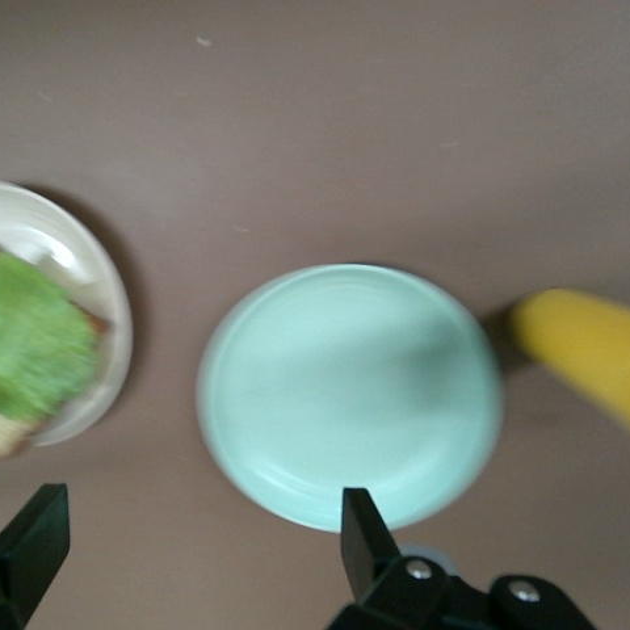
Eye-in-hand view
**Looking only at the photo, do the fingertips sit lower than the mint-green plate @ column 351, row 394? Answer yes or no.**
yes

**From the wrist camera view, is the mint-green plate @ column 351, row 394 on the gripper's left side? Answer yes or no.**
no

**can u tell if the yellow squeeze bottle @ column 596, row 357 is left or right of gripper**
right

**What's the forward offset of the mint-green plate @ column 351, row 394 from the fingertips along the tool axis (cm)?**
20.3 centimeters

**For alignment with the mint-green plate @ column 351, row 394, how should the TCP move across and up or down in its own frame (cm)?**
right by 9.1 centimeters, down by 2.0 centimeters

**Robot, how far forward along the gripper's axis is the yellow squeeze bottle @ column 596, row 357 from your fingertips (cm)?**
7.8 centimeters

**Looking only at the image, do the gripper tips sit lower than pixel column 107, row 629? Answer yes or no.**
no

